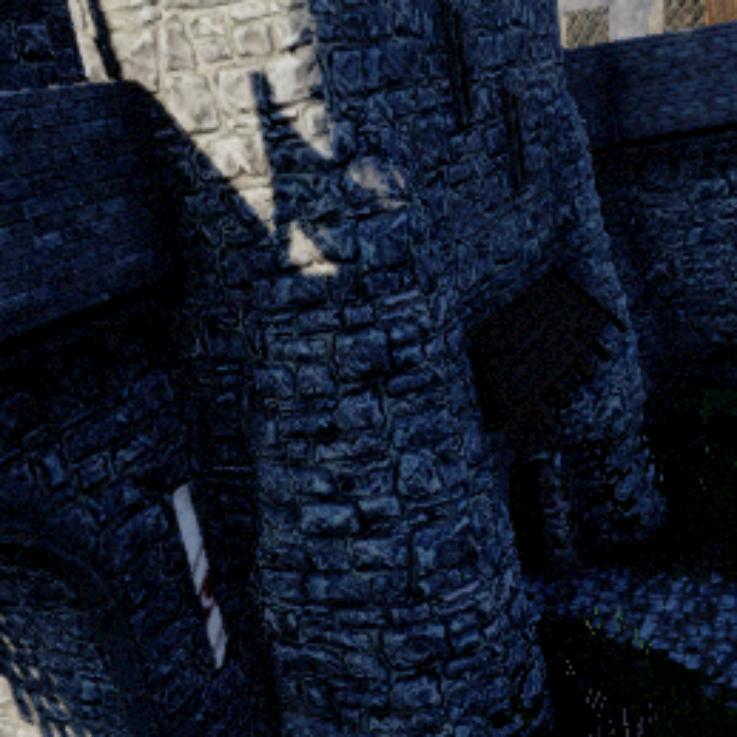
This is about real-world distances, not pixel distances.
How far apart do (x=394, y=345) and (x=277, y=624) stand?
471cm

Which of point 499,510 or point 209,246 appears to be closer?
point 209,246

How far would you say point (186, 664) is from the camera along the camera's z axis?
13732 mm

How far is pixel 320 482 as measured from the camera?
12.3 m

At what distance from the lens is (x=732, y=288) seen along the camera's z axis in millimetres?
26627

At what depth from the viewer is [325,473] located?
12.3 m

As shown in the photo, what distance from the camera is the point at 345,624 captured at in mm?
12653

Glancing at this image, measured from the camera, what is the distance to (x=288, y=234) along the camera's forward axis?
11.9m

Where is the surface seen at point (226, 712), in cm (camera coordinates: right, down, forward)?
(-227, 555, 1454)

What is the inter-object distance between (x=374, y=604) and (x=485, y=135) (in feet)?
26.1

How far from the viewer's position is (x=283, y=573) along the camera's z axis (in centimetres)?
1307

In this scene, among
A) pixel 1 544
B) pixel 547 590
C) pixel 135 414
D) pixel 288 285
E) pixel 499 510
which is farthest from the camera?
pixel 547 590

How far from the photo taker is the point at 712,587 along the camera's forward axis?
17759 mm

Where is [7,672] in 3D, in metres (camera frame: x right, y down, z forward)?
(-5.60, 4.76, 14.20)

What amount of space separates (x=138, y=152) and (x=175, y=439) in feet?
13.5

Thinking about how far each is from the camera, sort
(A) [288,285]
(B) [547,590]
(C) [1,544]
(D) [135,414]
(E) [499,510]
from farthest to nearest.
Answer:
(B) [547,590] → (E) [499,510] → (D) [135,414] → (A) [288,285] → (C) [1,544]

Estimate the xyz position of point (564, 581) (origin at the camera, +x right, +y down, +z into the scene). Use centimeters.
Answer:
(414, 451, 1885)

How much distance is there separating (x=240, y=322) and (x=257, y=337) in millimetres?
328

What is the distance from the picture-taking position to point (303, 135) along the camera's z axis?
1138 cm

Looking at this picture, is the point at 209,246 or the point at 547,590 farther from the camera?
the point at 547,590

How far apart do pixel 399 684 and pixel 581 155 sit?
11619mm

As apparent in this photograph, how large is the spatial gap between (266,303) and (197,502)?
356 cm

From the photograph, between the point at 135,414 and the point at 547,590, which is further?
the point at 547,590
